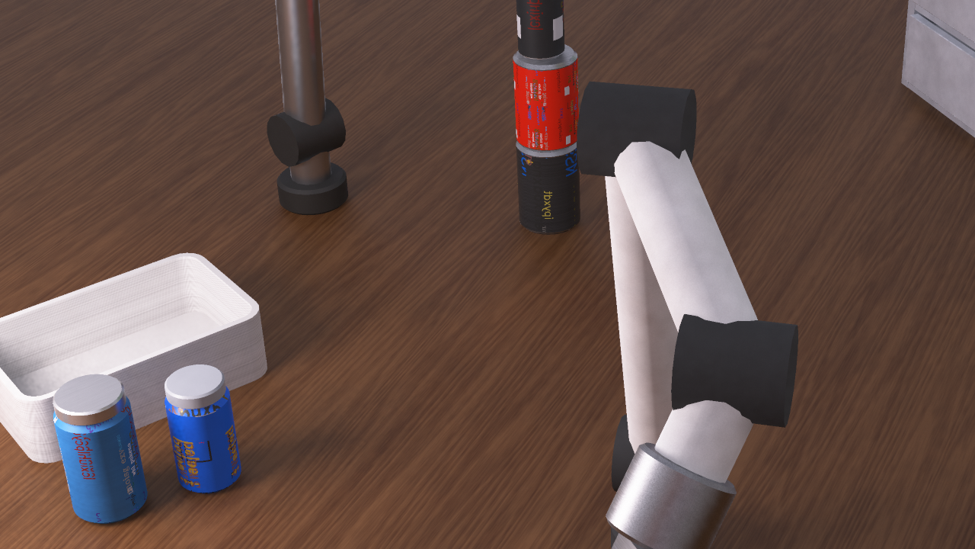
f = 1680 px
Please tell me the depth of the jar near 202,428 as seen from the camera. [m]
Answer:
approximately 1.56 meters
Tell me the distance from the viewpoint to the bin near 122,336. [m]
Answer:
approximately 1.85 meters
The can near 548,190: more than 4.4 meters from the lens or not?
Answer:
no
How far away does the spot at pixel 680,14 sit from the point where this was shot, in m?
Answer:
approximately 2.56 meters
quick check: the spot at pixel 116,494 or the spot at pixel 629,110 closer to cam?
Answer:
the spot at pixel 629,110
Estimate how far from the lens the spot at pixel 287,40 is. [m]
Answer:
approximately 1.96 meters
